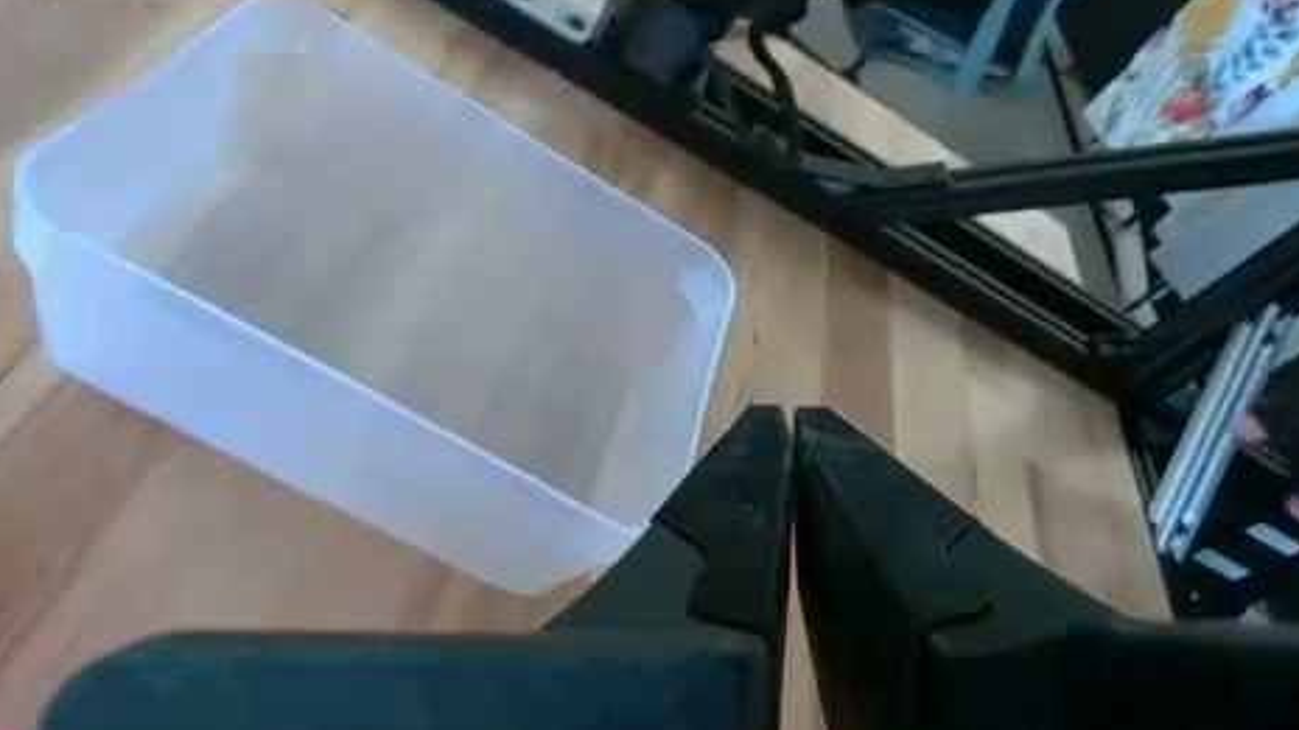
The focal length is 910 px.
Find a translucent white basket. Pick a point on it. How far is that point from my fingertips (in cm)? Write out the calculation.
Where the fingertips would meet: pixel (798, 454), depth ≈ 11.0 cm
Translucent white basket: pixel (345, 278), depth ≈ 31.9 cm
Ahead = object depth - fingertip depth = 31.9 - 11.0 = 20.9 cm
Right of the fingertips ≈ -14.0 cm
Down from the fingertips ≈ -2.5 cm
Straight-line distance = √(ahead² + right² + down²) = √(20.9² + (-14.0)² + (-2.5)²) = 25.3 cm
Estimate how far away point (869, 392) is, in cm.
44.4
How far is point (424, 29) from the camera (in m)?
0.429
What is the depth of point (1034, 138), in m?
3.272
